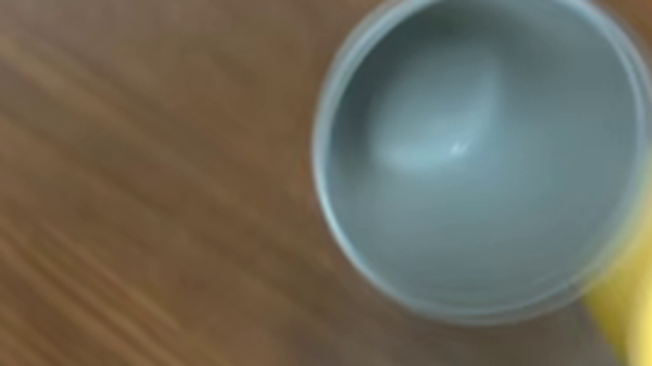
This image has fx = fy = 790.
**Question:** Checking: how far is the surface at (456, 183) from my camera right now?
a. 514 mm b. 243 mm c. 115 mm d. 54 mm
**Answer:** b

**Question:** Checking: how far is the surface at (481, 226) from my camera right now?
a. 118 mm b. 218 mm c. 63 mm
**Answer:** b

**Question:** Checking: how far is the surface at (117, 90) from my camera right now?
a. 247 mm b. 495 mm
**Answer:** a

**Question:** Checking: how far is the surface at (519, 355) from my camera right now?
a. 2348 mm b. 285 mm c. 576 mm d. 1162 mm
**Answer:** b

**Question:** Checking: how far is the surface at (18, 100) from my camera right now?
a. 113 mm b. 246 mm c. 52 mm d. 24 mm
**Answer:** b

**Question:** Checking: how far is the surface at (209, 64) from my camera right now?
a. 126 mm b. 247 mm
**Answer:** b

